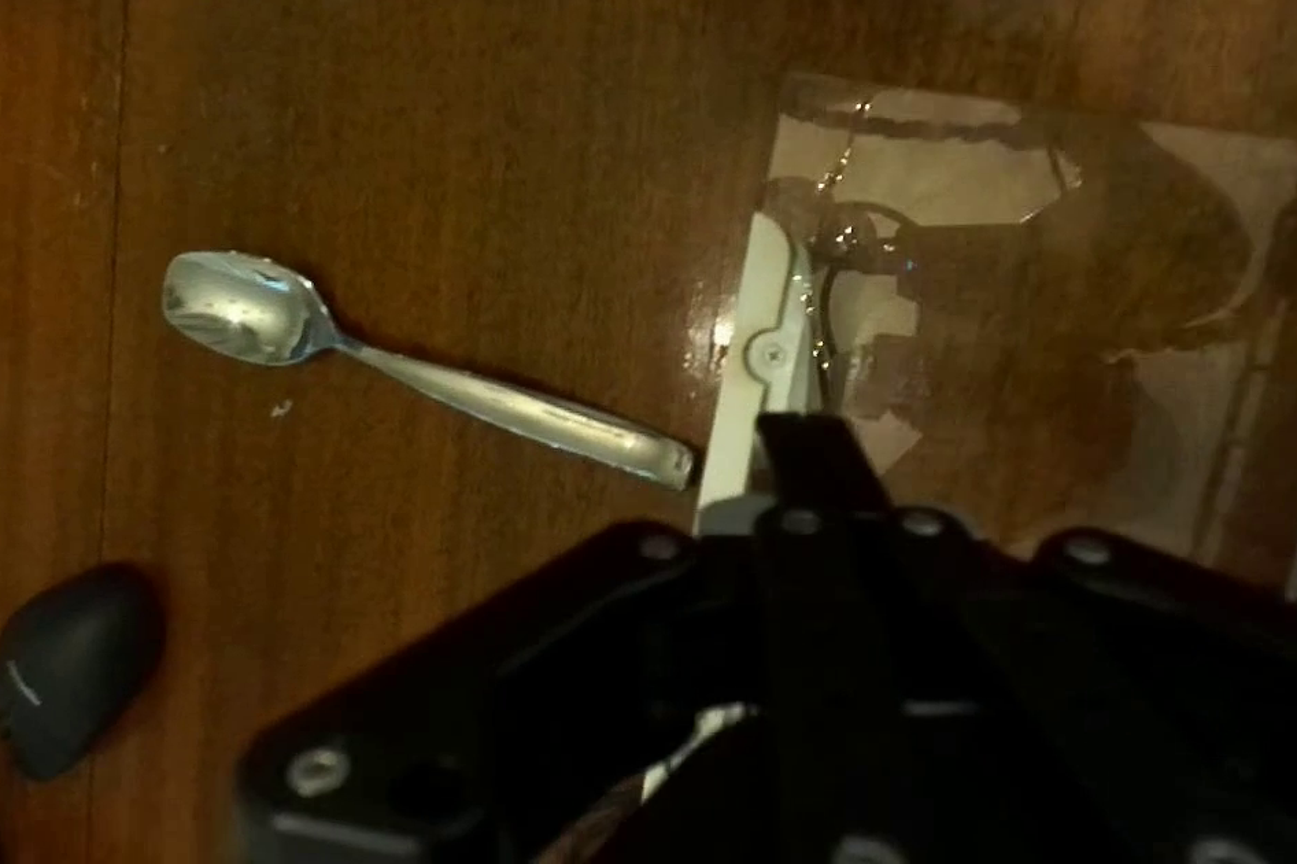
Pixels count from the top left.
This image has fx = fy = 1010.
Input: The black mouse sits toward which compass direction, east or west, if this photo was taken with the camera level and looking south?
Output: east
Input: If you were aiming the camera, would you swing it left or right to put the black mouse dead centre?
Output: left
